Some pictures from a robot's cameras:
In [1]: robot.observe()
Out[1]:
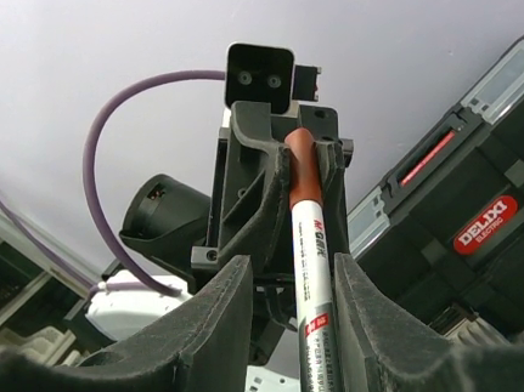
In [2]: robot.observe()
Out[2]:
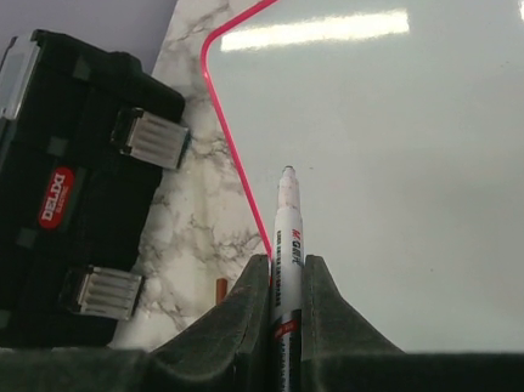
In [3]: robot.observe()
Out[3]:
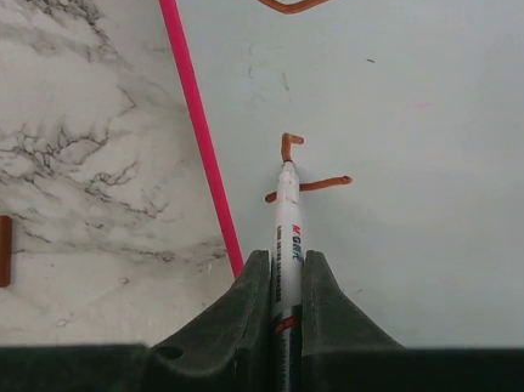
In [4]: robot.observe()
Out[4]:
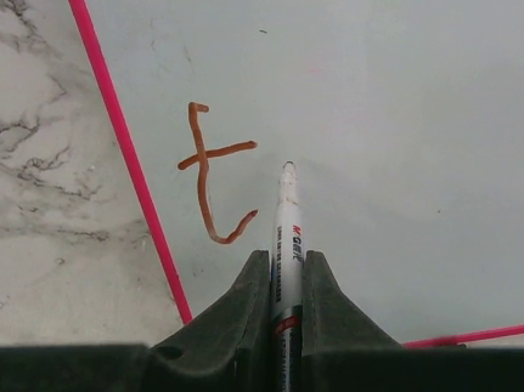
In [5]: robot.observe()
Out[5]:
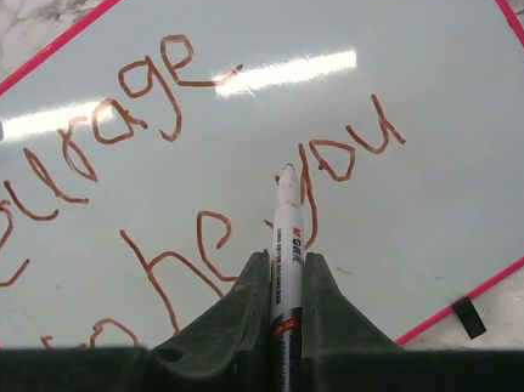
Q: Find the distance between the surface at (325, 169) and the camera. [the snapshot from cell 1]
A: ~16.5 cm
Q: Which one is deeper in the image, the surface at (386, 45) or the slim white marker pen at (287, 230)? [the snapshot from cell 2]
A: the surface at (386, 45)
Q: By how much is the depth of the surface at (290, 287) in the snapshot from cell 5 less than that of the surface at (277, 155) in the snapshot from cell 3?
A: 7.4 cm
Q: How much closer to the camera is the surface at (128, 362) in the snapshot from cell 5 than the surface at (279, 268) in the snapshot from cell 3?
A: 8.8 cm
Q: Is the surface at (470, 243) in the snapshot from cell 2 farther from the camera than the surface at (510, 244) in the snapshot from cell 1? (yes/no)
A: no
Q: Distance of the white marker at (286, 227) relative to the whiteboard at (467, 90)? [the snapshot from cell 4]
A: ~10.3 cm
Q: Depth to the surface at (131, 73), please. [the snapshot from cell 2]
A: ~66.1 cm
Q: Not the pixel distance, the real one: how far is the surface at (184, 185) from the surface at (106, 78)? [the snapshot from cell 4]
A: ~5.4 cm
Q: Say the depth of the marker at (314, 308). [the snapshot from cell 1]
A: ~12.6 cm
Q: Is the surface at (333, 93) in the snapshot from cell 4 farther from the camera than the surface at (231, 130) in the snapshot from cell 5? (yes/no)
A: no
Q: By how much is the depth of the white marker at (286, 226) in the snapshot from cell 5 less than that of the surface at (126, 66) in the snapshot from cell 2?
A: 51.2 cm
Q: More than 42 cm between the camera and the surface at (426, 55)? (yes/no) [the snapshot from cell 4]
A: no
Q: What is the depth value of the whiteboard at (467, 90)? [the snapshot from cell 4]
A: ~19.0 cm
